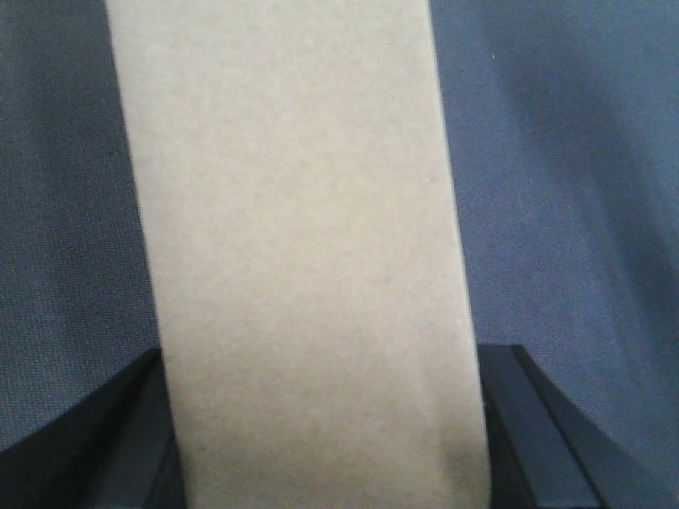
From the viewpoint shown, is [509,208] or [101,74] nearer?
[101,74]

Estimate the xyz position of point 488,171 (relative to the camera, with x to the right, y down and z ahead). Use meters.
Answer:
(0.135, -0.053, 0.452)

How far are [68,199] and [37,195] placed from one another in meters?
0.016

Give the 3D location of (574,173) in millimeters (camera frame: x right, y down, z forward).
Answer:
(226, -56, 491)

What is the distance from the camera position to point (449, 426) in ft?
0.257

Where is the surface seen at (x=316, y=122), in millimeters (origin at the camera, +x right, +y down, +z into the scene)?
(-2, -17, 79)

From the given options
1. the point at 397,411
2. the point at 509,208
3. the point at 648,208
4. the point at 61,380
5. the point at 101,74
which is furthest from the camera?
the point at 648,208

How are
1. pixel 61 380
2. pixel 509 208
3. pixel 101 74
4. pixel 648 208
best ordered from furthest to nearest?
pixel 648 208 → pixel 509 208 → pixel 101 74 → pixel 61 380

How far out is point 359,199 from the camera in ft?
0.260

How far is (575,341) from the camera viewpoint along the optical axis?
45.3cm

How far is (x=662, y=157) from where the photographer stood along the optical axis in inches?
21.50

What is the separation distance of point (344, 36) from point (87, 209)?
28.4cm

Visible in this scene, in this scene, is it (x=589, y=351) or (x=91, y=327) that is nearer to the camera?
(x=91, y=327)

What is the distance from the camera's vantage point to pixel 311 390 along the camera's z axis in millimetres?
77

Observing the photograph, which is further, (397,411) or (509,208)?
(509,208)

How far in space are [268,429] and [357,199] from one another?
0.119 feet

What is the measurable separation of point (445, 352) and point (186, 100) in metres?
0.054

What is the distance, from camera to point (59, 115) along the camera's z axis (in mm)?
326

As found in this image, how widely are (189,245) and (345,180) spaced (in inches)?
0.99

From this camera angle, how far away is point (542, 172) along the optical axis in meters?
0.476

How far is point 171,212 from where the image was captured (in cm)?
7.9

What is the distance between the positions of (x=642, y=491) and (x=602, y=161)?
510 mm

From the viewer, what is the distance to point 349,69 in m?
0.080
